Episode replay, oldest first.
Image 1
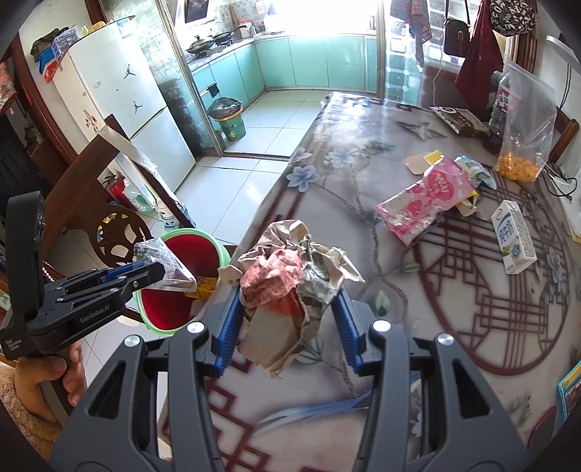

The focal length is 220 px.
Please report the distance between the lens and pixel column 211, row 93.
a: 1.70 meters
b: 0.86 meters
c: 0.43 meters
a
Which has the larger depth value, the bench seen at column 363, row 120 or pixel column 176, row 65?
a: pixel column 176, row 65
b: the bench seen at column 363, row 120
a
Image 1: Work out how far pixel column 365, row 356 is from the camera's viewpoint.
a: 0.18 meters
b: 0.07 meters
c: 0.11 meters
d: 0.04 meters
b
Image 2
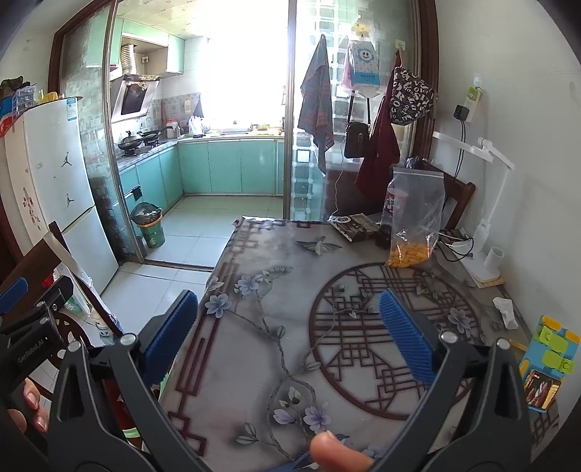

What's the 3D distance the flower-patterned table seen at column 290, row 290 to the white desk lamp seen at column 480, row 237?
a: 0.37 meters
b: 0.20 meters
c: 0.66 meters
c
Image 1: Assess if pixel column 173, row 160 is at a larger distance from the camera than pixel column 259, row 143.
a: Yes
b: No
b
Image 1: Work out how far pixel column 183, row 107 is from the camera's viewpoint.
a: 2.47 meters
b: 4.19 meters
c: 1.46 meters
c
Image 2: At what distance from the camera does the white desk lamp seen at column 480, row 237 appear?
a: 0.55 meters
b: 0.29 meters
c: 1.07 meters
a
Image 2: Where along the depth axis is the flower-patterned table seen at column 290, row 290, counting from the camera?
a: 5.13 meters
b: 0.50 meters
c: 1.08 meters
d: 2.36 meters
b
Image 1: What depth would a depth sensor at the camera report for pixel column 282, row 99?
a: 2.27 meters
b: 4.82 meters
a
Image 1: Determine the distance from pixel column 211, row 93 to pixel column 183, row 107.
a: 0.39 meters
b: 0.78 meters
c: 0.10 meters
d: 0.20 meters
a
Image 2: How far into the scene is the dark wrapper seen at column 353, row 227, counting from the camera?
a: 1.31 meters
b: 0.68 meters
b
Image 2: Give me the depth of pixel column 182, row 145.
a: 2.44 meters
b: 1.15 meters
a
